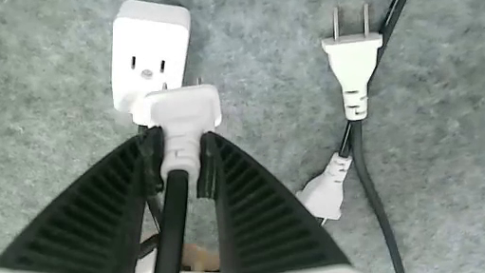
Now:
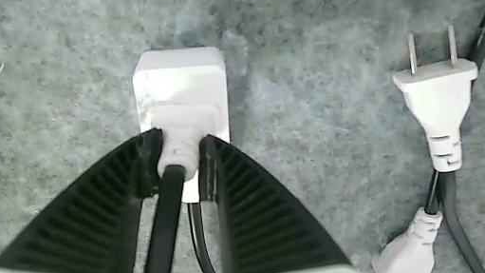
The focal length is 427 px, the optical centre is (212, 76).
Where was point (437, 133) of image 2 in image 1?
[349, 88]
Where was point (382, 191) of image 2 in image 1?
[306, 136]
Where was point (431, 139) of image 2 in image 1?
[345, 93]
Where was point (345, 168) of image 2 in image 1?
[280, 114]
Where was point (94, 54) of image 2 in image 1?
out of view
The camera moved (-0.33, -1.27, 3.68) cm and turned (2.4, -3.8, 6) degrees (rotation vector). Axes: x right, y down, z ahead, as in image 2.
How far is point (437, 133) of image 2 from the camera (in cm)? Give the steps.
Match in image 1: (349, 88)
Lens distortion: small
Without the rotation = (349, 88) rotated by (-2.4, 3.8, -6) degrees = (383, 90)
Shift in x = 383 - 437 = -54 px
Pixels from centre = 383 - 212 = 171 px
Depth = (focal length × move right - pixels from centre × move ahead) / shift = (427 × (-0.33) - 171 × 3.68) / (-54) = (-140.91 - 629.28) / (-54) = -770.19 / (-54) = 14.3 cm
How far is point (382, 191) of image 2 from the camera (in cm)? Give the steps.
Match in image 1: (306, 136)
Lens distortion: small
Without the rotation = (306, 136) rotated by (-2.4, 3.8, -6) degrees = (344, 144)
Shift in y = 144 - 191 = -47 px
Pixels from centre = 144 - 76 = 68 px
Depth = (focal length × move down - pixels from centre × move ahead) / shift = (427 × (-1.27) - 68 × 3.68) / (-47) = (-542.29 - 250.24) / (-47) = -792.53 / (-47) = 16.9 cm
